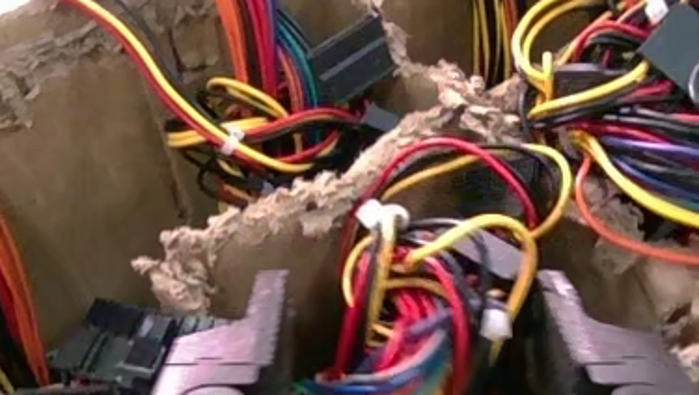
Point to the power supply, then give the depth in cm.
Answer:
(407, 343), 15.6 cm

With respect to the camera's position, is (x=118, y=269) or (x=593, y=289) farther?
(x=118, y=269)

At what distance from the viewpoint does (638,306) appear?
0.177 metres

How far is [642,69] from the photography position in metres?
0.182

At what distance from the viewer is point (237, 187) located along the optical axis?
0.238 metres

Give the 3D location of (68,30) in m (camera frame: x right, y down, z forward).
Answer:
(-0.076, -0.044, 0.225)

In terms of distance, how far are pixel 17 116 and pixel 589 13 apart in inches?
6.20

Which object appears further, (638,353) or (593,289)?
(593,289)

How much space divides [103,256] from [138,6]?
80 millimetres

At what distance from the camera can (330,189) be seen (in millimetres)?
186

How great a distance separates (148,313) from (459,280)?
0.068 metres

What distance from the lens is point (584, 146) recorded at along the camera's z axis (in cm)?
18.4

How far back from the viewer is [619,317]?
0.599 feet

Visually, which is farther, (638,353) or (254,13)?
(254,13)

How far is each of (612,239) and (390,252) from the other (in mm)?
49

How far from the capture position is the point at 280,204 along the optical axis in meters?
0.185

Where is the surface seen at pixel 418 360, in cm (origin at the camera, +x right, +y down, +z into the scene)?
(1.3, 3.1, 15.0)

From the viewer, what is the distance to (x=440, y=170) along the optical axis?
192mm
